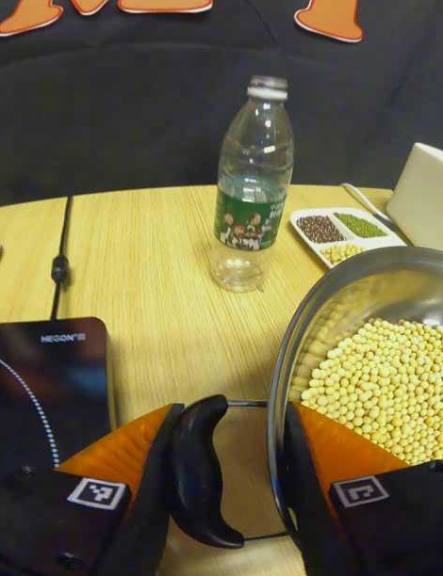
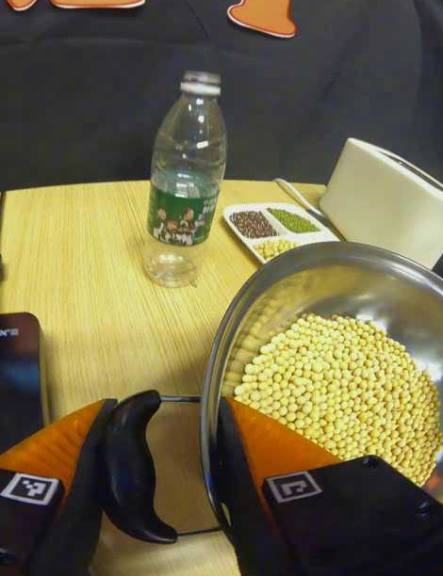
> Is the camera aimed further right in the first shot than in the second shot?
no
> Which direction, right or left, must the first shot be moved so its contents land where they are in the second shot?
left
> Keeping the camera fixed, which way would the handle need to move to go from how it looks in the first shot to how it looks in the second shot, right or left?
left
